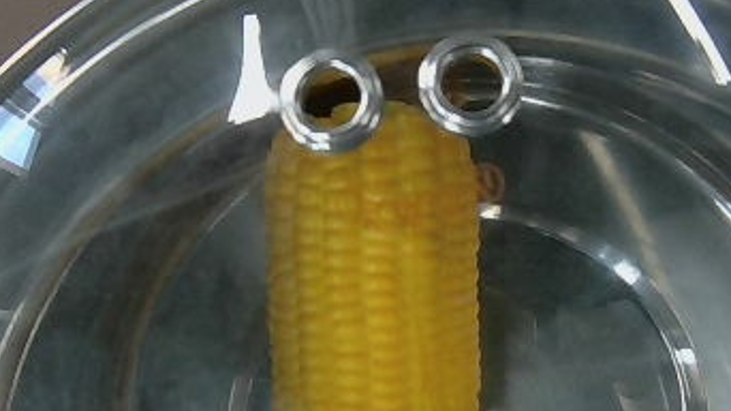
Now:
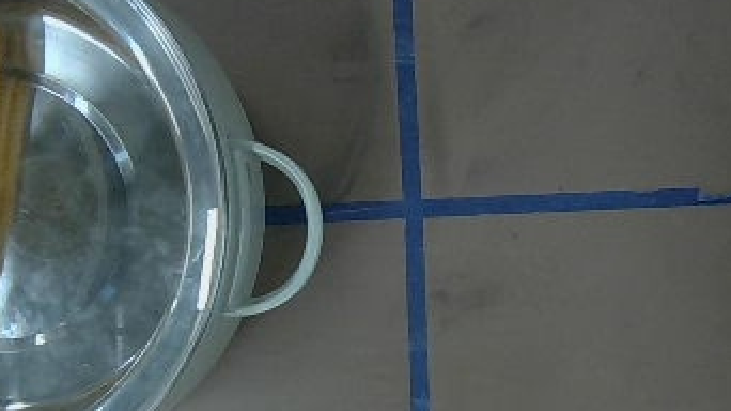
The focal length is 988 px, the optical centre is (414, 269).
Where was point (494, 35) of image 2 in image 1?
out of view
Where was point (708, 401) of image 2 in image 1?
out of view
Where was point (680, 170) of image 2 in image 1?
out of view
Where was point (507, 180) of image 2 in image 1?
out of view
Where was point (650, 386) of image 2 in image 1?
out of view
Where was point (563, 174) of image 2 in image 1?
out of view
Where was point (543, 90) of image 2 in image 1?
out of view
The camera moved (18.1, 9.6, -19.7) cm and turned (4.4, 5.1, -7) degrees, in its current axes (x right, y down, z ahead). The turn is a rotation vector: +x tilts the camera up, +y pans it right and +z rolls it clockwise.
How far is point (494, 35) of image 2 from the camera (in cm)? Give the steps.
Match in image 1: out of view, so can't triangulate
Depth ≈ 51.7 cm
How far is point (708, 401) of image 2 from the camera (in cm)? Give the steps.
Match in image 1: out of view, so can't triangulate
Depth ≈ 53.7 cm
